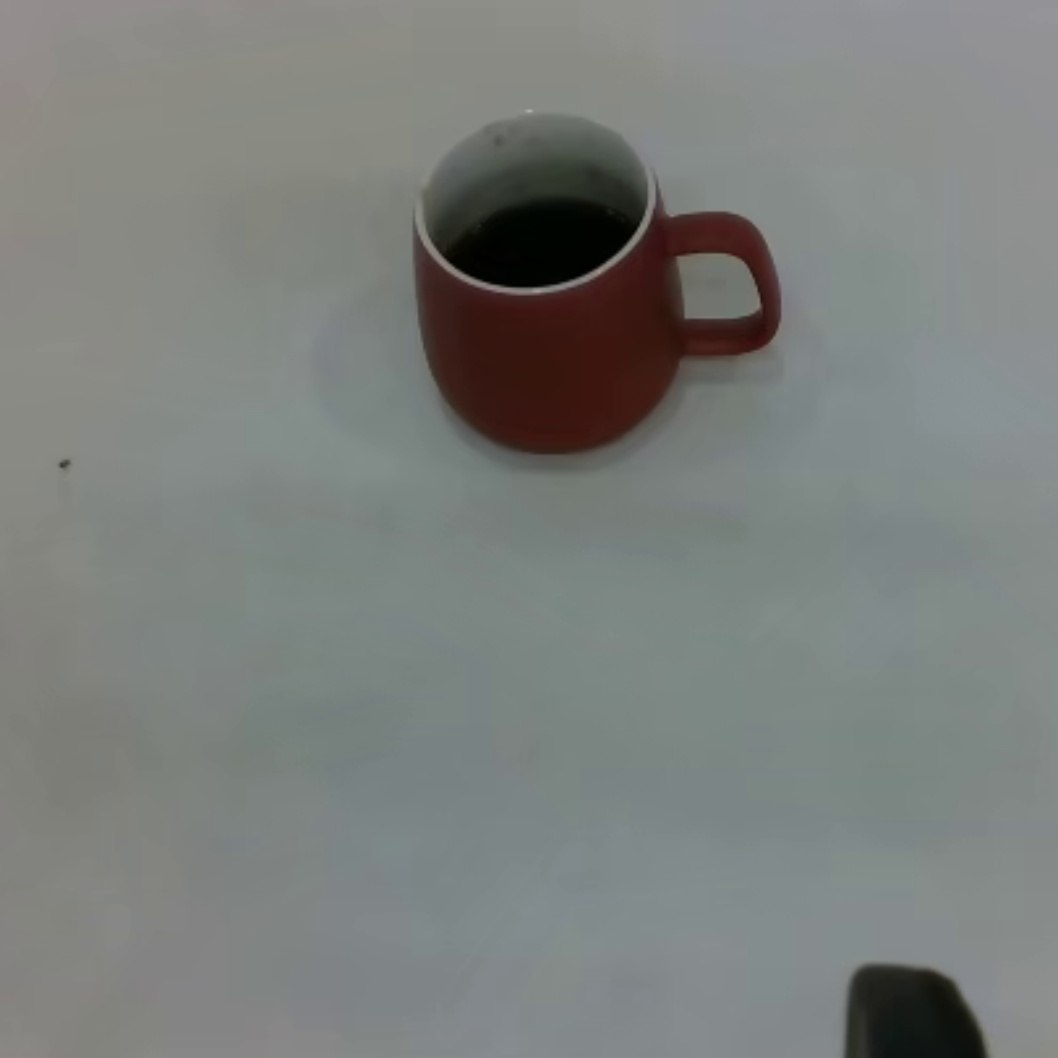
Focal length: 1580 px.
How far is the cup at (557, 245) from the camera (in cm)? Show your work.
Actual size ≈ 11.1 cm
Opposite edges: (484, 130), (657, 404)
Size in the image = √((657 − 484)² + (404 − 130)²) = 324 px
Depth = focal length × actual size ÷ size in the image = 1580 × 11.1 ÷ 324 = 54.1 cm
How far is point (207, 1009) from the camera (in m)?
0.485
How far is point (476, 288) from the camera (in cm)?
50.3
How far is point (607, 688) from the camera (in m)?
0.529
